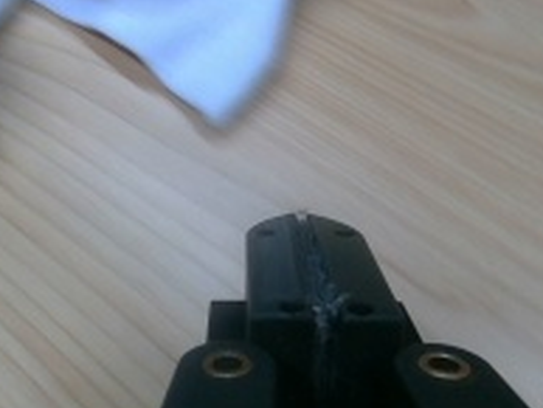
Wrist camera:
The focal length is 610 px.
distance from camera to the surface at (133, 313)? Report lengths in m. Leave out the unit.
0.145
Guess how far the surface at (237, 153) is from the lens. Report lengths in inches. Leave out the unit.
6.7
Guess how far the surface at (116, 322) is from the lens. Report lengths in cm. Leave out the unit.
14.4
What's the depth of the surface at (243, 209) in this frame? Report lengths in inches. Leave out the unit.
6.4
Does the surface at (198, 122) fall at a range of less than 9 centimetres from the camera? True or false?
false
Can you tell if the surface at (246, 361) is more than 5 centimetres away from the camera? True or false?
true
